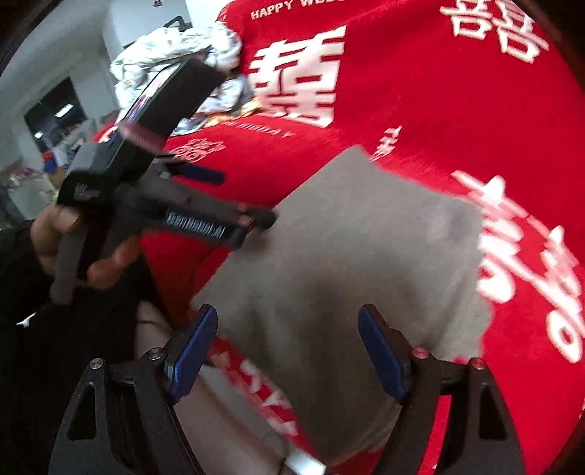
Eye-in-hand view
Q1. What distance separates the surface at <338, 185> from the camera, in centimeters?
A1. 24.1 cm

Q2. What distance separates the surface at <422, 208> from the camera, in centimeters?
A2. 20.3 cm

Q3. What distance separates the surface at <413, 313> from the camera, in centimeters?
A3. 14.0 cm

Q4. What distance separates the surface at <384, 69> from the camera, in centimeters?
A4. 34.8 cm

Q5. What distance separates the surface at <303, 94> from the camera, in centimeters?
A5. 51.5 cm

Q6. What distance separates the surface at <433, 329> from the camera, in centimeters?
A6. 13.1 cm

